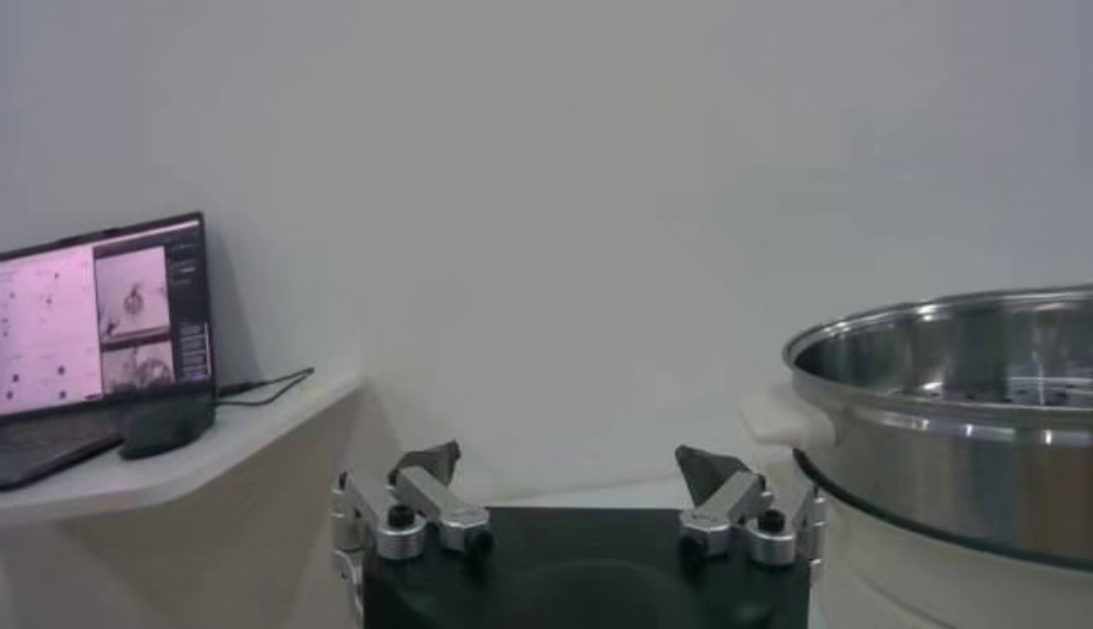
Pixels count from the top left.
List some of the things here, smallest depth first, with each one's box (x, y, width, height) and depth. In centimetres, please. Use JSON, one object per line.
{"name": "stainless steel steamer pot", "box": [743, 285, 350, 284], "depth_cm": 26.0}
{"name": "black computer mouse", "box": [120, 397, 95, 63], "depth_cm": 52.5}
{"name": "black laptop", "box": [0, 214, 215, 275], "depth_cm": 76.7}

